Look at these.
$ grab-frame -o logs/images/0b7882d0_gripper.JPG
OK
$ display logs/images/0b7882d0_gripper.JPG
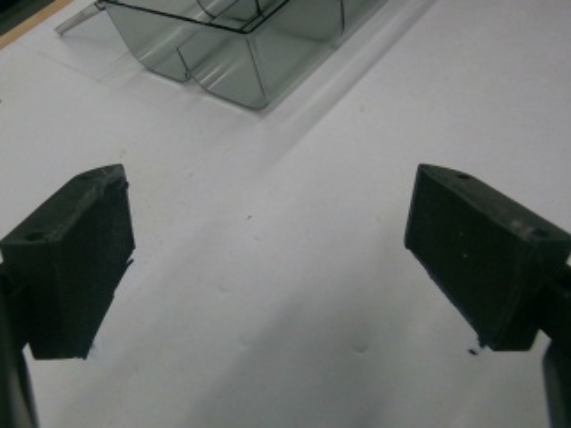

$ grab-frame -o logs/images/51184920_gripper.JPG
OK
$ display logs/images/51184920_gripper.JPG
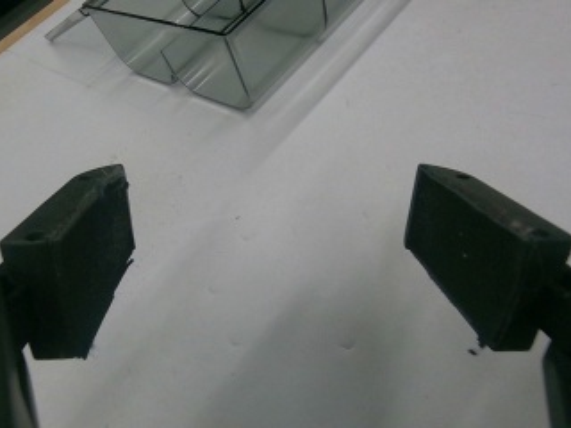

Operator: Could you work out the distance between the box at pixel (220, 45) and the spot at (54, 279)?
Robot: 0.122 m
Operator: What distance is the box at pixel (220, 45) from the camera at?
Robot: 0.157 m
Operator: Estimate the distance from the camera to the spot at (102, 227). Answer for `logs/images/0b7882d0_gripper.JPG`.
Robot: 0.084 m
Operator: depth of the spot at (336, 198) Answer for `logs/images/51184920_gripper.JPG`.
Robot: 0.150 m
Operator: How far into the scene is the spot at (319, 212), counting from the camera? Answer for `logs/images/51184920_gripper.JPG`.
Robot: 0.148 m
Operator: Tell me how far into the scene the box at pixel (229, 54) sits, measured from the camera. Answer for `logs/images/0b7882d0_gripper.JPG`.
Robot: 0.169 m
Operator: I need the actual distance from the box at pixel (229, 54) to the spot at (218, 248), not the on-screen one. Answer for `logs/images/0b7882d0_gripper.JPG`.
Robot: 0.086 m
